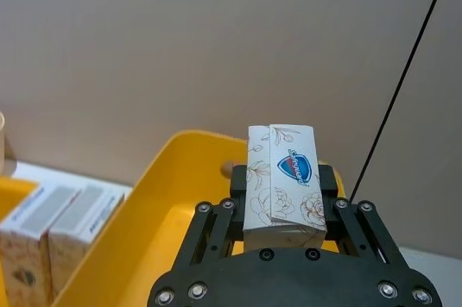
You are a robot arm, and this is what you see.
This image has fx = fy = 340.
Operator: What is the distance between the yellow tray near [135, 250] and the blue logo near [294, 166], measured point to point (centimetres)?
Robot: 25.3
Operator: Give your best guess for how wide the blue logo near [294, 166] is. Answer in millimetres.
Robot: 15
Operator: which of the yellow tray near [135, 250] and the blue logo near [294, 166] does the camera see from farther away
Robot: yellow tray
